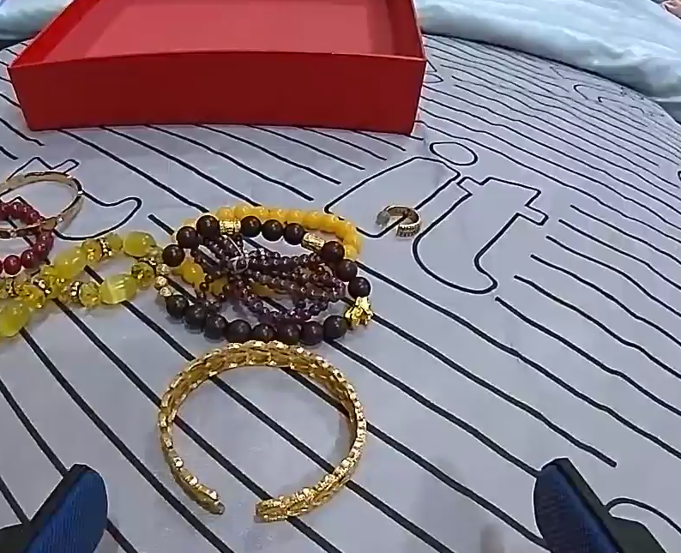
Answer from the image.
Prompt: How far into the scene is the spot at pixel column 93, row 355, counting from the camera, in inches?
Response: 6.4 in

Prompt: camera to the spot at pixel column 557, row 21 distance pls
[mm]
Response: 478 mm

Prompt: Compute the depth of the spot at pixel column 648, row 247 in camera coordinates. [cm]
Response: 23.2 cm

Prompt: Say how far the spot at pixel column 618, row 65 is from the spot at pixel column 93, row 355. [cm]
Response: 51.3 cm

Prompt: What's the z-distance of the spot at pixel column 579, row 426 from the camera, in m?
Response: 0.154 m

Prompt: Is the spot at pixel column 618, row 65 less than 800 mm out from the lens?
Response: yes

